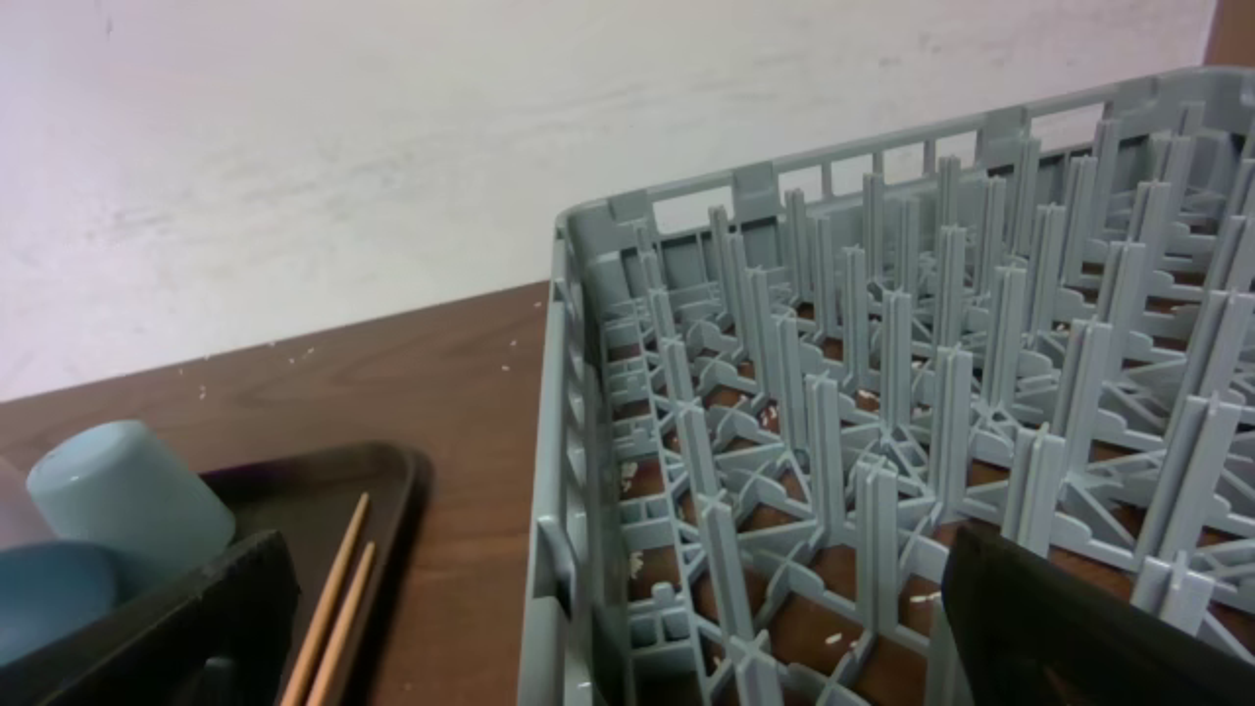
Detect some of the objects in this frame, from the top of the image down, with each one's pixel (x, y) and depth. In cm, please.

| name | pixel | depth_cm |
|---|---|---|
| gray plastic dish rack | [775, 395] | 36.6 |
| light blue cup | [116, 487] | 32.4 |
| dark brown tray | [312, 499] | 39.6 |
| blue bowl | [51, 591] | 32.0 |

